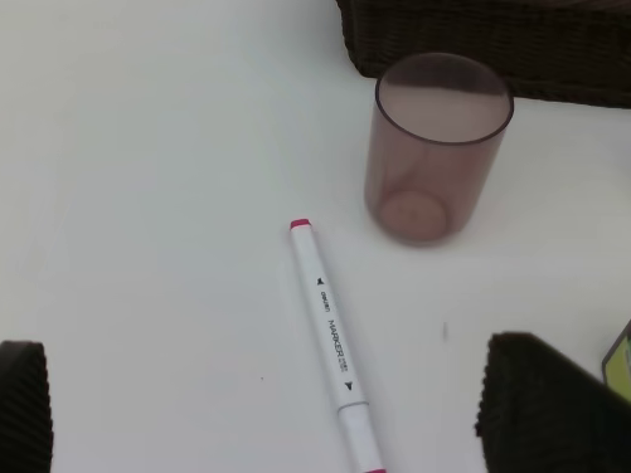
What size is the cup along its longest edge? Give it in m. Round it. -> Maybe 0.10 m.
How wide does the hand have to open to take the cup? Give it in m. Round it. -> 0.06 m
